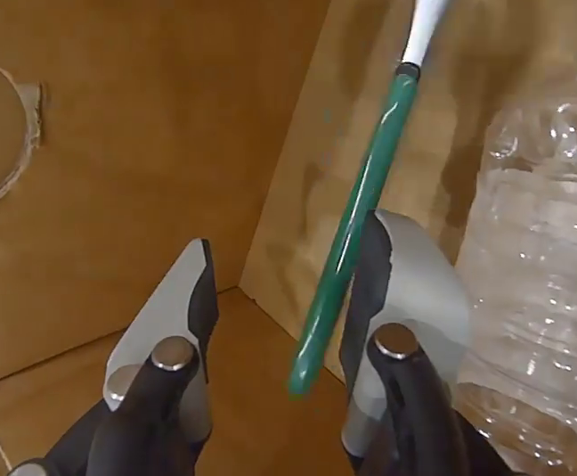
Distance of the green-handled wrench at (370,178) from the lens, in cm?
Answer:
That's 14.4 cm.
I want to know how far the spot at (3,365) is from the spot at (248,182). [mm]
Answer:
It comes to 135 mm.
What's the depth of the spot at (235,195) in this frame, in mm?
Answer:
The spot at (235,195) sits about 219 mm away.
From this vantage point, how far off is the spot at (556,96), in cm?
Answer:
11.8 cm or so.
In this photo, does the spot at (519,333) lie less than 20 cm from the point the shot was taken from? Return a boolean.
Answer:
True
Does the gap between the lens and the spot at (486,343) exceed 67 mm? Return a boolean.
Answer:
True
